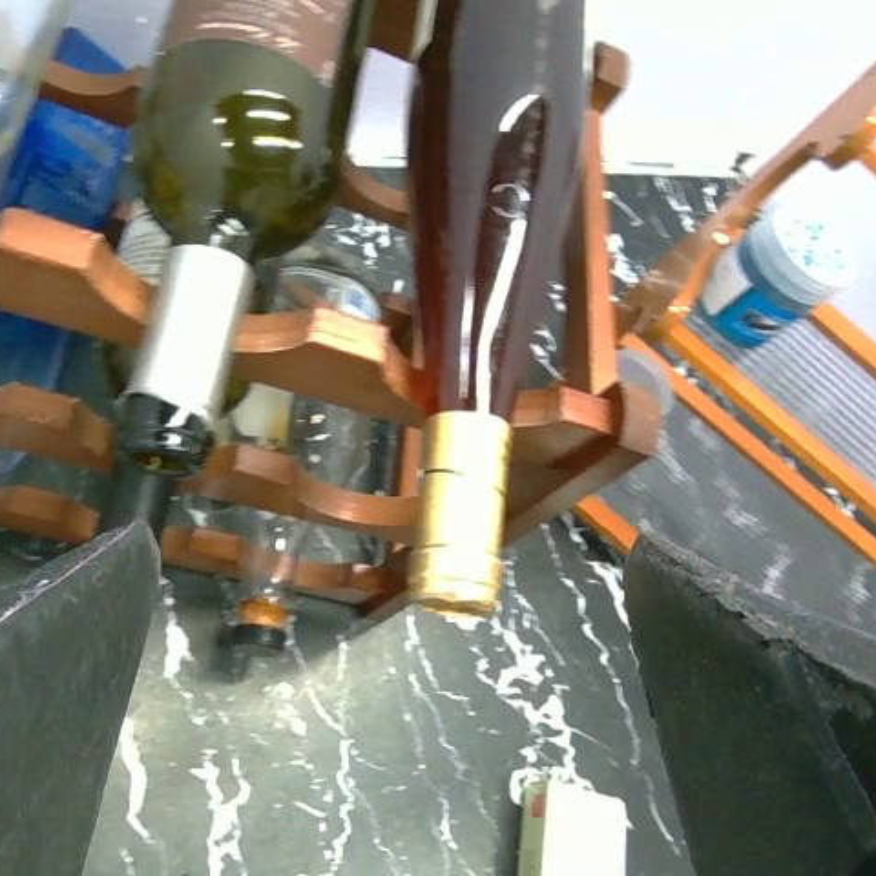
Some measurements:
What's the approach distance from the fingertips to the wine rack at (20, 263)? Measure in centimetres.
about 10.8 centimetres

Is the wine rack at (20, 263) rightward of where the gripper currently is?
no

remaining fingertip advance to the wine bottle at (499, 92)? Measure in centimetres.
about 20.8 centimetres

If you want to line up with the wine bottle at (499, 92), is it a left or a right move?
right

